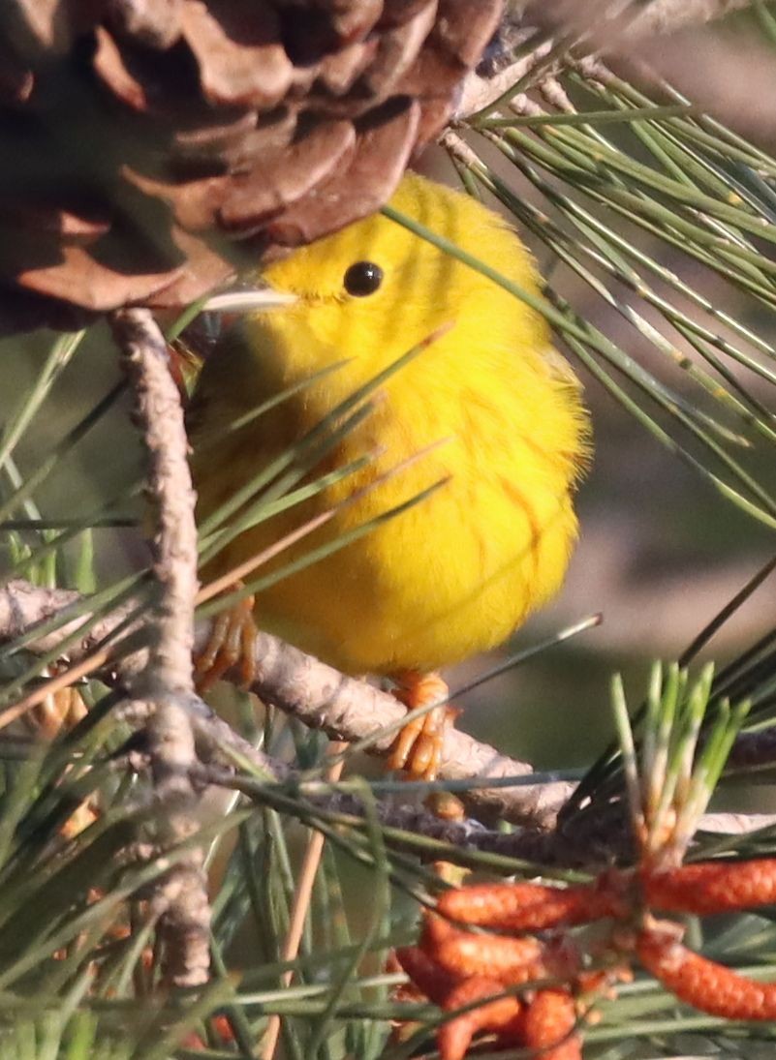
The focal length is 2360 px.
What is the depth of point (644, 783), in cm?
29.3
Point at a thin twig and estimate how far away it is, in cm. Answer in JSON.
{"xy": [170, 649], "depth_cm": 30.6}
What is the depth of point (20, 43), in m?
0.29
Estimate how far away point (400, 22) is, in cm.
30.6
